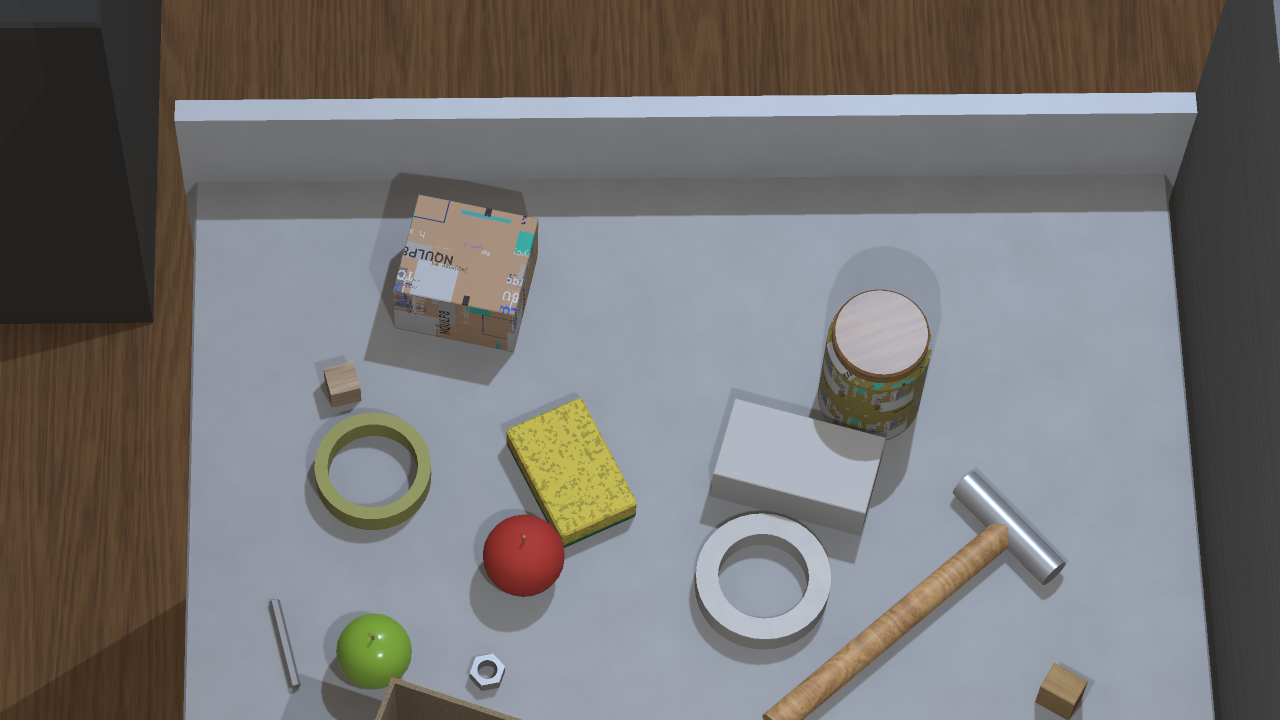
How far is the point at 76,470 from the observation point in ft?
14.704

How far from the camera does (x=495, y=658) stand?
11.151 feet

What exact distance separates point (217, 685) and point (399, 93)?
1419mm

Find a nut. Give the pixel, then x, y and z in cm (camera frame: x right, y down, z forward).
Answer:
(487, 662), at (-12.6, 25.1, 340.3)

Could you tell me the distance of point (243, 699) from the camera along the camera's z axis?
3.391m

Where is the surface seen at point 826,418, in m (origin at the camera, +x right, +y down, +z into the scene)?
(0.159, 0.050, 3.505)

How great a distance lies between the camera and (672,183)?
3.606 m

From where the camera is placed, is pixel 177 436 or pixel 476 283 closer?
pixel 476 283

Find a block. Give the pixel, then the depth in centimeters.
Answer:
(1061, 691), 337.5 centimeters

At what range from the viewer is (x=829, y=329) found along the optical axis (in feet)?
11.235

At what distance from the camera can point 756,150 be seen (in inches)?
140.38

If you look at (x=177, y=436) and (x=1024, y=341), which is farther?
(x=177, y=436)

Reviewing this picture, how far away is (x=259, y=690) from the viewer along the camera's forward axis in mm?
3395

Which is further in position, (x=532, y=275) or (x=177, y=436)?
(x=177, y=436)

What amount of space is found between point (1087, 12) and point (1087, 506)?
1.388 m

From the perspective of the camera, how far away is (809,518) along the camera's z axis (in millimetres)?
3465

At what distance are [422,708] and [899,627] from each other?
1.451ft

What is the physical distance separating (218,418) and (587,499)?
326 millimetres

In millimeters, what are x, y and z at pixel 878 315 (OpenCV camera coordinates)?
(198, -37, 3410)
